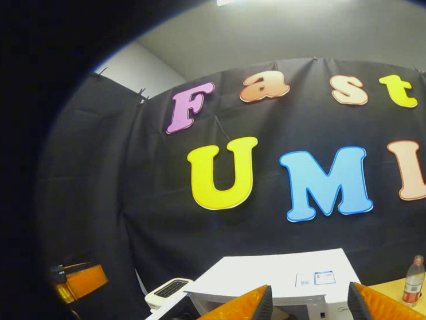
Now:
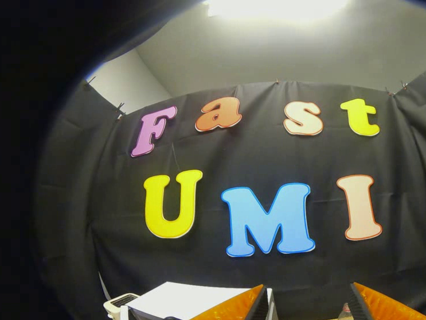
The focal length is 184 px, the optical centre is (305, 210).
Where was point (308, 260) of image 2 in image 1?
[366, 221]
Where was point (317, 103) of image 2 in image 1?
[358, 77]
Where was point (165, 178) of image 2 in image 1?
[214, 148]
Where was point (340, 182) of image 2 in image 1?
[390, 146]
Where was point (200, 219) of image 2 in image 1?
[258, 186]
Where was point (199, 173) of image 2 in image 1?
[253, 139]
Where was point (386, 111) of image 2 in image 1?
[420, 86]
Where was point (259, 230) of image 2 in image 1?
[320, 192]
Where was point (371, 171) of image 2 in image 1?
[416, 138]
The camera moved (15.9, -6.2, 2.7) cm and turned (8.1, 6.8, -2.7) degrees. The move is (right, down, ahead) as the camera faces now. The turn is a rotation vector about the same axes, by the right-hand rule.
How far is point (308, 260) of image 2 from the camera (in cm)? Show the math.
In image 1: (366, 221)
Lens distortion: too large to triangulate
Depth ≈ 72.4 cm
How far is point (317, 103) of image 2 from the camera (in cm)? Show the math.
In image 1: (358, 77)
Lens distortion: too large to triangulate
Depth ≈ 81.3 cm
